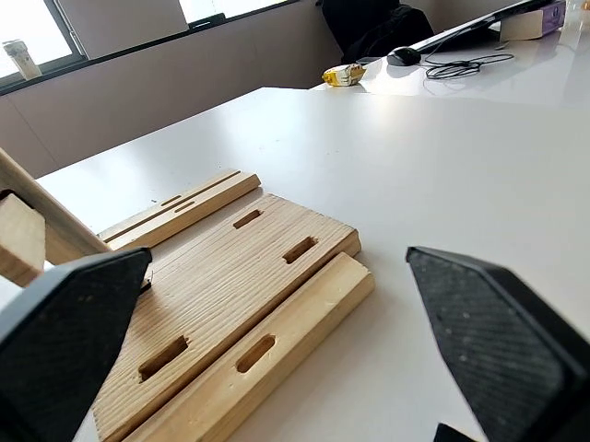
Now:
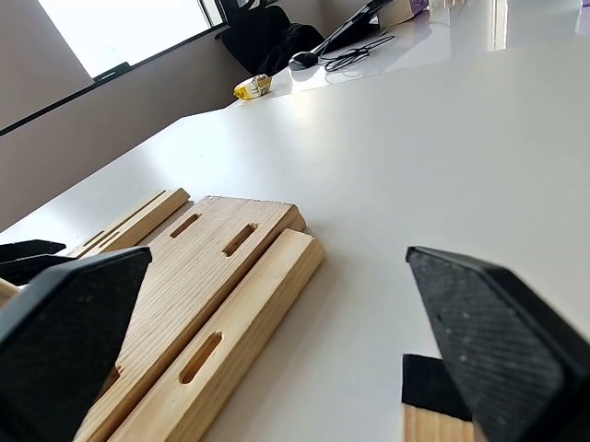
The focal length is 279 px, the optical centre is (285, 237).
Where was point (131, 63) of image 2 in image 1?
[227, 16]
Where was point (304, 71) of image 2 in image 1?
[401, 68]
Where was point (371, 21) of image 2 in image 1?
[491, 26]
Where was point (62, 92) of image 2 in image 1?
[158, 33]
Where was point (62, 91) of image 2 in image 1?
[159, 32]
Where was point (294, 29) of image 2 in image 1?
[402, 11]
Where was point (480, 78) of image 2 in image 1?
out of view
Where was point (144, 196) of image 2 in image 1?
[218, 166]
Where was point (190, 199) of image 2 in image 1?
[260, 186]
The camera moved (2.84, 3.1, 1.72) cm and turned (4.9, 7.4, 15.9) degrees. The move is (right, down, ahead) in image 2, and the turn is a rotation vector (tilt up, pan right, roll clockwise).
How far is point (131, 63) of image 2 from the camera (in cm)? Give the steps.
In image 1: (227, 16)
Lens distortion: small
Without the rotation = (227, 16) rotated by (-4.9, -7.4, -15.9) degrees = (138, 71)
Parallax in y = 71 - 63 = 8 px, too small to triangulate
Depth by eye ≈ 142.2 cm
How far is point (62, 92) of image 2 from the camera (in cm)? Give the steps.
In image 1: (158, 33)
Lens distortion: small
Without the rotation = (158, 33) rotated by (-4.9, -7.4, -15.9) degrees = (69, 100)
Parallax in y = 100 - 92 = 8 px, too small to triangulate
Depth by eye ≈ 120.2 cm
